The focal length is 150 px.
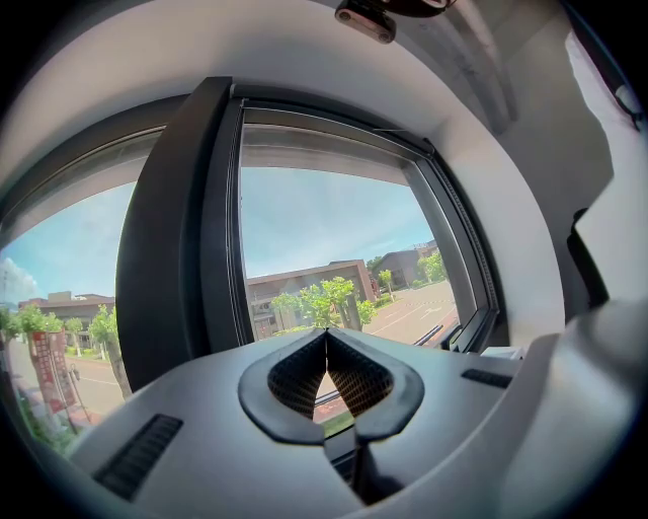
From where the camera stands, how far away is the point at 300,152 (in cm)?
44.0

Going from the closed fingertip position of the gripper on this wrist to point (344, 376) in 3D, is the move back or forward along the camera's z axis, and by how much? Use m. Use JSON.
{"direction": "back", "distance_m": 0.028}

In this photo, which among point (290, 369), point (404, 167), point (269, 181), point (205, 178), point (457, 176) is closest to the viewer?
point (290, 369)

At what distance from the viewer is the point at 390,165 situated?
621 millimetres

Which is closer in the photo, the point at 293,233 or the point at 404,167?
the point at 293,233

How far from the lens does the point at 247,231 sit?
341 millimetres

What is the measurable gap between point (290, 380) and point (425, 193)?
0.833m

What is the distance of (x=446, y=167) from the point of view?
1.757 feet

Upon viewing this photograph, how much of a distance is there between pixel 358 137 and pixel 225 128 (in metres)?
0.441

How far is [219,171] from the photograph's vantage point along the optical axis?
0.562 feet

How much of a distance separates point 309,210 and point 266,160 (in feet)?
0.658

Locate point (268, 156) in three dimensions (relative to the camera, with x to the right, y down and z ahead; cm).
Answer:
(-16.5, -29.7, 39.7)

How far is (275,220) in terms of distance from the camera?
38.2 centimetres

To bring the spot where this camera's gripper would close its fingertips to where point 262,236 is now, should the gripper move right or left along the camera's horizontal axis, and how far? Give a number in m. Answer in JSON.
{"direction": "left", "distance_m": 0.157}

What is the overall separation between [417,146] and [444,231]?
1.281 feet

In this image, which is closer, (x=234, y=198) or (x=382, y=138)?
(x=234, y=198)

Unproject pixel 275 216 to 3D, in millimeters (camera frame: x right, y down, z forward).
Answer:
(-126, -102, 384)

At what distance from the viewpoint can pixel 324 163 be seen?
0.479 meters

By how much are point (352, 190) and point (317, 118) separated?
257mm

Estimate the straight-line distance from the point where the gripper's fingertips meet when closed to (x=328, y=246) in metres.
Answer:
0.330

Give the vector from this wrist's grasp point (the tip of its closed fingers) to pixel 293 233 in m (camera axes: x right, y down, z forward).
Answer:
(-0.089, -0.111, 0.285)

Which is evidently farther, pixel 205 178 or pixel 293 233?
pixel 293 233

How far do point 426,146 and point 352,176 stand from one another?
0.416 metres

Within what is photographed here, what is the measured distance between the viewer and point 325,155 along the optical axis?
0.481m

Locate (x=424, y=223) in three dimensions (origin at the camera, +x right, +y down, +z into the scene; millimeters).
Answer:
(489, -155, 654)

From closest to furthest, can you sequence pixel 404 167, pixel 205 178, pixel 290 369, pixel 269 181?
1. pixel 290 369
2. pixel 205 178
3. pixel 269 181
4. pixel 404 167

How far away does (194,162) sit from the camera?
140 millimetres
